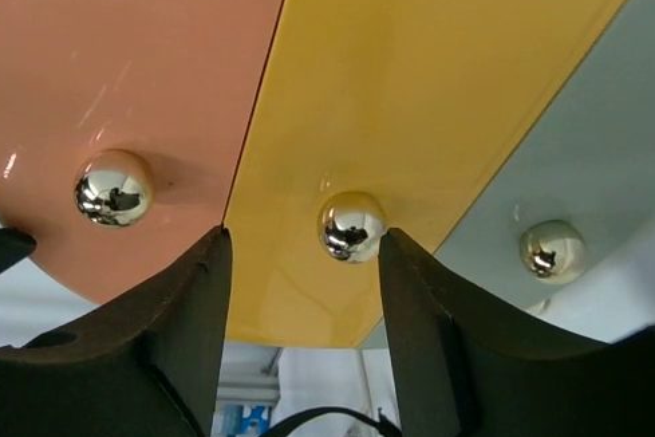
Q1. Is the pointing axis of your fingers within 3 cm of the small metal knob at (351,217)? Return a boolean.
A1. True

